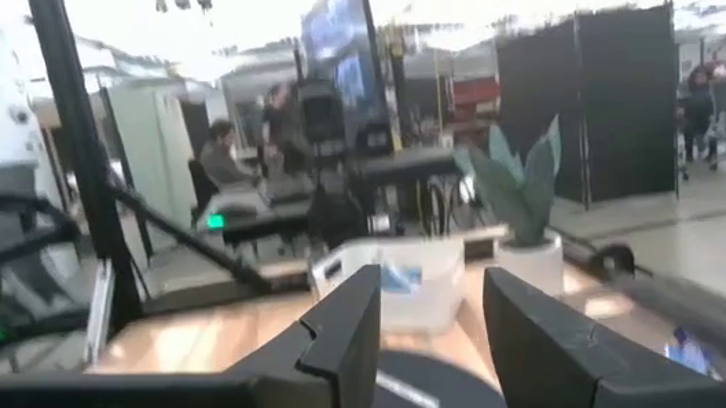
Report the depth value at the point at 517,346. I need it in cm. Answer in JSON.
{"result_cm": 8.1}
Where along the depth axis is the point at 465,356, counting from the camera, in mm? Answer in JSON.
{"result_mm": 490}
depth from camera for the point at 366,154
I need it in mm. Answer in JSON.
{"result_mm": 644}
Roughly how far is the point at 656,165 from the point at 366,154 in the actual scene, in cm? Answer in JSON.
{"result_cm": 406.8}
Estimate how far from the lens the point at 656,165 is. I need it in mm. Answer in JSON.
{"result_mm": 3768}
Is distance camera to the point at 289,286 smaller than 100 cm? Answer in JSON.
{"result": true}
